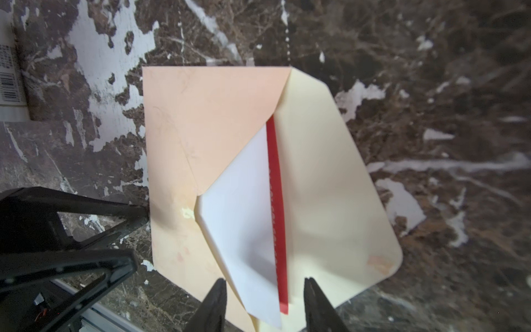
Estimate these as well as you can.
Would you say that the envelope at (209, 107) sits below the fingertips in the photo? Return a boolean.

False.

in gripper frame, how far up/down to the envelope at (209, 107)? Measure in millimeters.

You'd move 66mm up.

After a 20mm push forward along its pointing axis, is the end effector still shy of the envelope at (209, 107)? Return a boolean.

true

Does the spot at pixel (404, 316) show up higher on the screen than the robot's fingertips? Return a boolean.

False.

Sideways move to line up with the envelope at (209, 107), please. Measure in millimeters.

32mm left, more or less.

